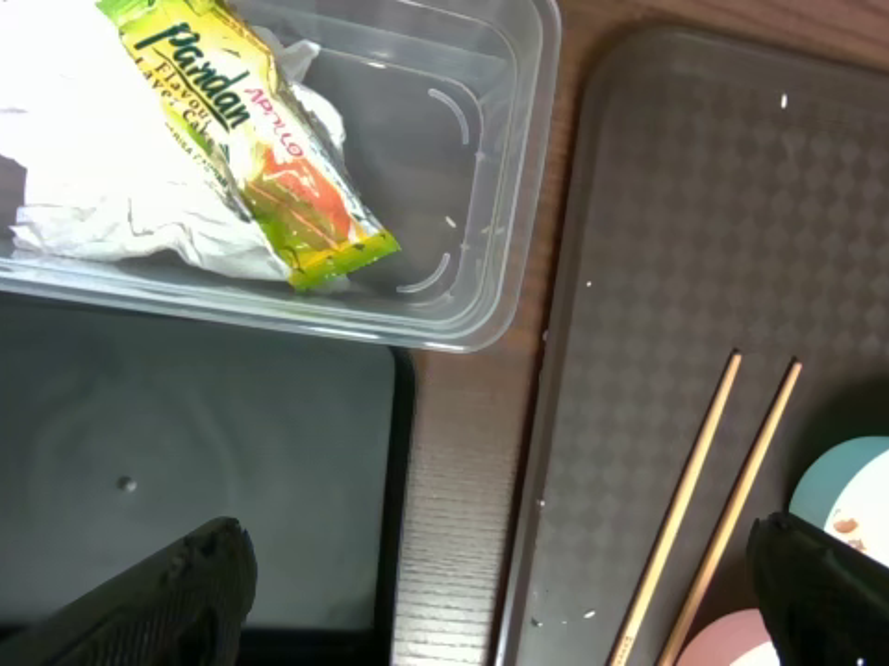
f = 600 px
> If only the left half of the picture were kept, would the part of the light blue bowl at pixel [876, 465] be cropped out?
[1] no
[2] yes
[2]
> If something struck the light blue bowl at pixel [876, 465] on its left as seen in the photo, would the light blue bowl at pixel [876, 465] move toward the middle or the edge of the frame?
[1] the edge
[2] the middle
[1]
